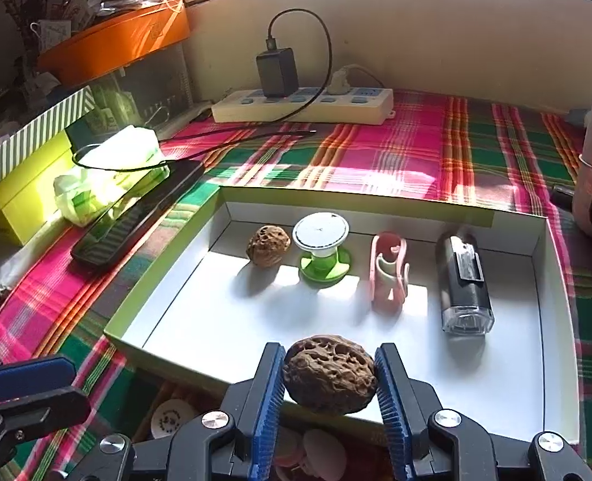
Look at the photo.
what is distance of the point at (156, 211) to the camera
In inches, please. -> About 12.4 inches.
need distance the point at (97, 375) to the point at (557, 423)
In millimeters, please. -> 268 millimeters or so.
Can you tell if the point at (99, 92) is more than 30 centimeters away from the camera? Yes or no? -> Yes.
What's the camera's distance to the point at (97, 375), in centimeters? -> Looks like 19.6 centimeters.
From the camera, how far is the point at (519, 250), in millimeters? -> The depth is 200 millimeters.
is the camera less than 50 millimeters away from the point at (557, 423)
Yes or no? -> No.
